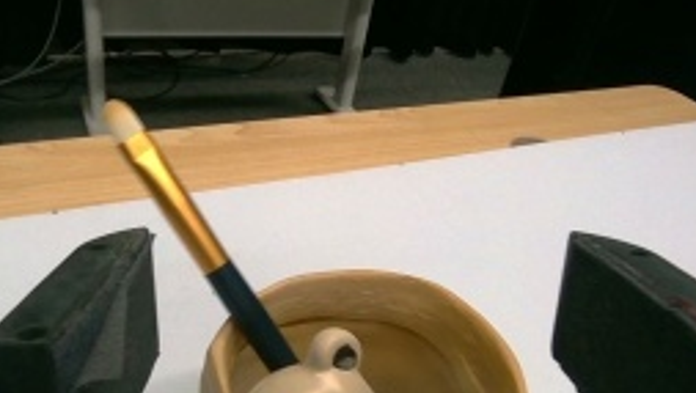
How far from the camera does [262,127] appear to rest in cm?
42.0

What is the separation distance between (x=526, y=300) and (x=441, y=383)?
0.13 m

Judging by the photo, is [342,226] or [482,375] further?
[342,226]

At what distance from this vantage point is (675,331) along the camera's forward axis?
76 mm

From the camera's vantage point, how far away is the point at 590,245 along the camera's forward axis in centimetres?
9.7

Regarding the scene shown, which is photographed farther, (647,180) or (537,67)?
(537,67)

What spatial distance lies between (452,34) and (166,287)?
236.1cm

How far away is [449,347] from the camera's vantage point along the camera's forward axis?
17.1 cm

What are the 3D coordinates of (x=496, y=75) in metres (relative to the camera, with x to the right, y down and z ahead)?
(0.594, -0.485, 2.524)

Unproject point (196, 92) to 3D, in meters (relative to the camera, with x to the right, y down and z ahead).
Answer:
(-0.497, -0.339, 1.943)

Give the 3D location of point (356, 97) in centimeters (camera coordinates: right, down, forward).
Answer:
(2.2, -33.7, 209.9)

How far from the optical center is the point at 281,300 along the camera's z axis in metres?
0.16

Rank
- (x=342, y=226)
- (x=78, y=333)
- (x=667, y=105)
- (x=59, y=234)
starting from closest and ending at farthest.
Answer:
(x=78, y=333) < (x=59, y=234) < (x=342, y=226) < (x=667, y=105)

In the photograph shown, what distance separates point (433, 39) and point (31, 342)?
2475 mm

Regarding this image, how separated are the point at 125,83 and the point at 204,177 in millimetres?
1695

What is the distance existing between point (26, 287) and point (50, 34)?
4.726 feet

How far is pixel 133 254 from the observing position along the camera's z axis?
0.288 ft

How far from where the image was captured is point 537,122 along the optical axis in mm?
508

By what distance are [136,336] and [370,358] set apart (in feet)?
0.36

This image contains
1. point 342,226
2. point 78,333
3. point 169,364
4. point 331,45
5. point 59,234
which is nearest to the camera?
point 78,333

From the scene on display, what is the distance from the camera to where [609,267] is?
90 millimetres

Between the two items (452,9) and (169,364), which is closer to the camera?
(169,364)

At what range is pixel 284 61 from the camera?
2247 mm
